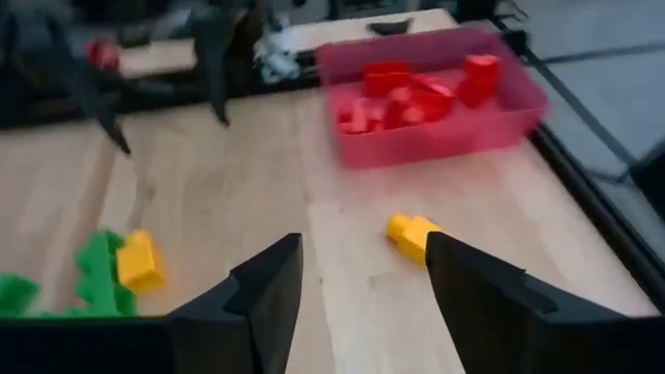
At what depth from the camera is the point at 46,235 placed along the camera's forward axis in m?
0.37

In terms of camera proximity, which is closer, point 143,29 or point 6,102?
point 143,29

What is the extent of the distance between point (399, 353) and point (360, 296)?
6.0cm

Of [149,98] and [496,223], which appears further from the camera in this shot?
[149,98]

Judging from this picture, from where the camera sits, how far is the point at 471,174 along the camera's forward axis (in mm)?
414

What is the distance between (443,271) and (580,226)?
36.7 cm

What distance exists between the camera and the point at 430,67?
0.52 meters

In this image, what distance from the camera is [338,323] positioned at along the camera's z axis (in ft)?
1.01

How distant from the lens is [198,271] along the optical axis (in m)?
0.34

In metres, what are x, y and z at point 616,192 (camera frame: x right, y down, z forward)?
(1.222, 0.018, 1.436)

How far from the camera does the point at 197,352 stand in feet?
0.14

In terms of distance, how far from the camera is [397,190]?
400 millimetres

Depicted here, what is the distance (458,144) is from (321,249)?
212 mm

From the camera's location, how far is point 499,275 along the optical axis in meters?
0.07

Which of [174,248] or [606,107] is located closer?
[174,248]

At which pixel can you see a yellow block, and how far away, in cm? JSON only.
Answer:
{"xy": [413, 234], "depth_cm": 32.8}

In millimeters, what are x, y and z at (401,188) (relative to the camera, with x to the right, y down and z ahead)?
(81, 0, 402)

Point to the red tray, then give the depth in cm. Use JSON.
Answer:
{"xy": [431, 94], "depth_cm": 46.1}

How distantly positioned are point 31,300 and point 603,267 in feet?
1.87
